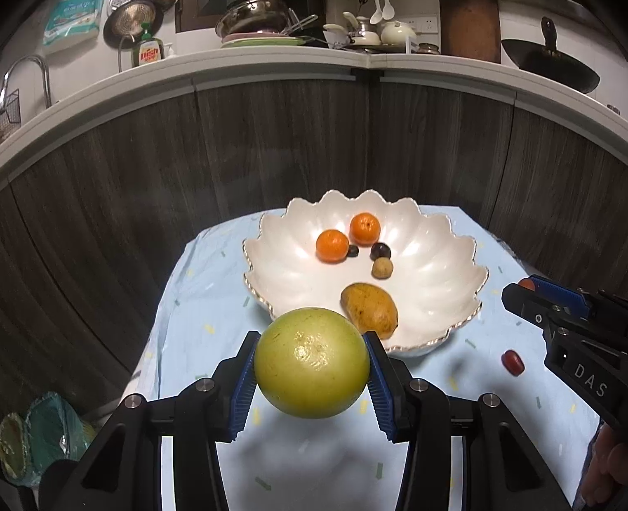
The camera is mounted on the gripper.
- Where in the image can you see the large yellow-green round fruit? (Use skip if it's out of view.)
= (312, 363)
